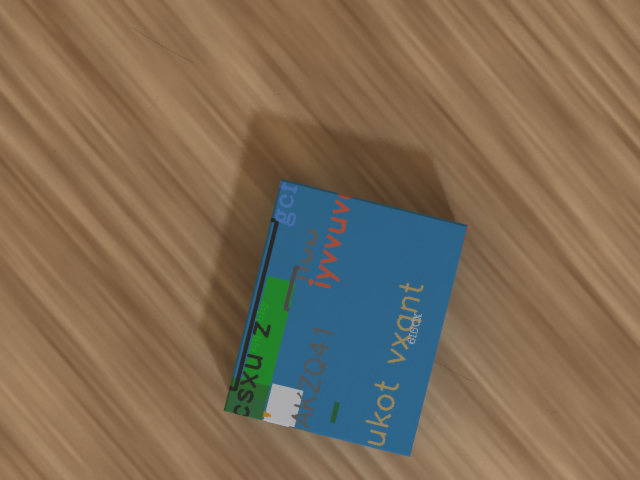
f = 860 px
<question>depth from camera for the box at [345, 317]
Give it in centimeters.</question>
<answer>31.0 centimetres</answer>
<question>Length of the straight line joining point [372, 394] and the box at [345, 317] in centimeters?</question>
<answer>2.9 centimetres</answer>
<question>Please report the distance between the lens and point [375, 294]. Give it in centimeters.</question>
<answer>31.0 centimetres</answer>
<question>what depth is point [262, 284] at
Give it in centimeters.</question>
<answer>31.0 centimetres</answer>
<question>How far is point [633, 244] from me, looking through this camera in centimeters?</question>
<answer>33.6 centimetres</answer>
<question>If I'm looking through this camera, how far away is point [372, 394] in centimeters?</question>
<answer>31.0 centimetres</answer>
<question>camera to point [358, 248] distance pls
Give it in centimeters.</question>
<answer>30.9 centimetres</answer>
